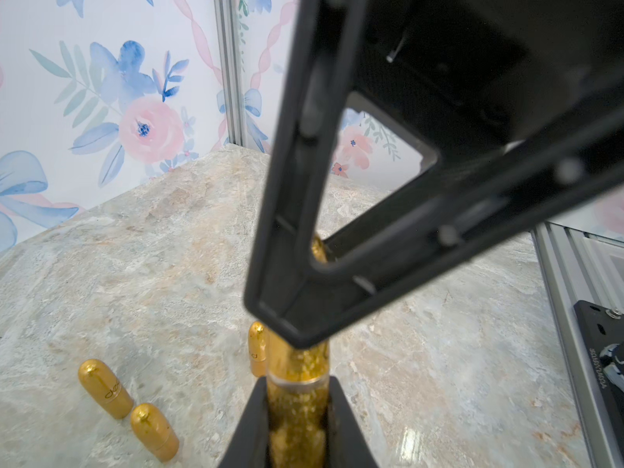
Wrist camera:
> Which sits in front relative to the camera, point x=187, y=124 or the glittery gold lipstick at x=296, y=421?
The glittery gold lipstick at x=296, y=421 is nearer.
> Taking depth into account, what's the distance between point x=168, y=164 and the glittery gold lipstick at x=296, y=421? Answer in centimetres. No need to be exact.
Looks like 63 centimetres.
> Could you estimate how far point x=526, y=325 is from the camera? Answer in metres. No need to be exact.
Roughly 0.34 metres from the viewpoint.
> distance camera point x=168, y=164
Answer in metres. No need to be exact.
Close to 0.58 metres.
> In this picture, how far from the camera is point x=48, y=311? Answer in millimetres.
295 millimetres, roughly.
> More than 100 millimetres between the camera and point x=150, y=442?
yes
